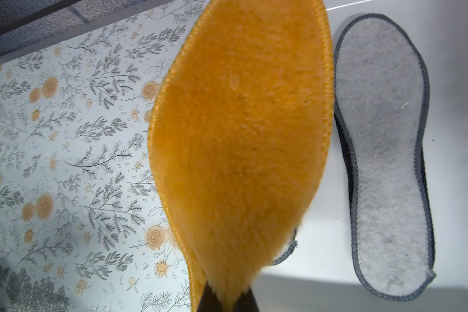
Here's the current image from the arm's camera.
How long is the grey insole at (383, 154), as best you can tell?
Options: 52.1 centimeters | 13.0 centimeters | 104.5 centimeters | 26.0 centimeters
26.0 centimeters
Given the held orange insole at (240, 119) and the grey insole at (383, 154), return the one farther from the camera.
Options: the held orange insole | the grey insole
the grey insole
